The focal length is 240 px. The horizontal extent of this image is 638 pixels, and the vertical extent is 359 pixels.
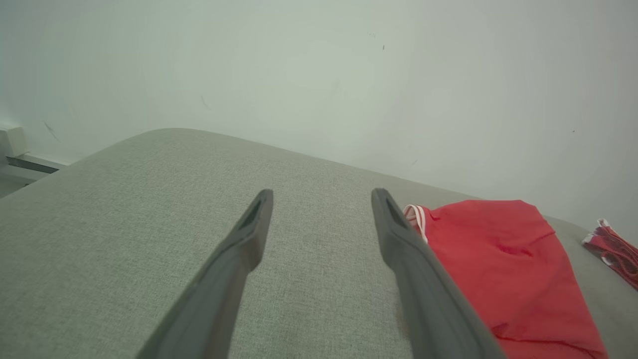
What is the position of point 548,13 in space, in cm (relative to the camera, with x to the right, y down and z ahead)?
(50.1, -38.6, 49.5)

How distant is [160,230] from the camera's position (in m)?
0.237

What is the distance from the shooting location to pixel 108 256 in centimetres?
20.5

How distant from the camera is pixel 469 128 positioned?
62.1 cm

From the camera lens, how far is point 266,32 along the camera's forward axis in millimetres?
534

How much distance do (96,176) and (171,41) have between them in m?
0.415

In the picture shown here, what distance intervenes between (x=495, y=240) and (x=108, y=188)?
1.480ft

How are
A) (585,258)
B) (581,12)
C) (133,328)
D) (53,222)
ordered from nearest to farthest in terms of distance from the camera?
(133,328)
(53,222)
(585,258)
(581,12)

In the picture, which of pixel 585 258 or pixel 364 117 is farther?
pixel 364 117

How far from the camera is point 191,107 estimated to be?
2.015 ft

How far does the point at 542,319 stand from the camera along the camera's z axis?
0.730ft

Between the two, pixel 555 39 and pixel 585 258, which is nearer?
pixel 585 258

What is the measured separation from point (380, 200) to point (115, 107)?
0.795 metres

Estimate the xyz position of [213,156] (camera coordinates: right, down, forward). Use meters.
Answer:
(-0.170, -0.052, 0.384)

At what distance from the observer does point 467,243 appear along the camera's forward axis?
26.8 cm

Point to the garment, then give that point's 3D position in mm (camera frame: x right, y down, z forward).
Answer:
[503, 265], at (191, 79, 245)

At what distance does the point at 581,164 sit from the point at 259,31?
93.0cm

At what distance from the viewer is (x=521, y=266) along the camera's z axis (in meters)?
0.247
